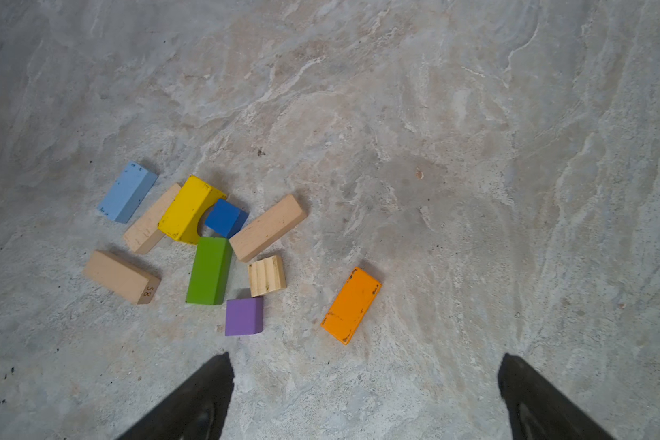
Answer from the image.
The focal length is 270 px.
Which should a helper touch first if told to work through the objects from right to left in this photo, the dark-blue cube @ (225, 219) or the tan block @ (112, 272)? The dark-blue cube.
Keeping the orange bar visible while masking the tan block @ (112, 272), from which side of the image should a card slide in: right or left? Left.
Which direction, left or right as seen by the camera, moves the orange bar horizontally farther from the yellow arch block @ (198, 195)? Right.
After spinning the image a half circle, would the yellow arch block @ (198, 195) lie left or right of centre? Right.
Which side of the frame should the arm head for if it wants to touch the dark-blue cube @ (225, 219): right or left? Left.
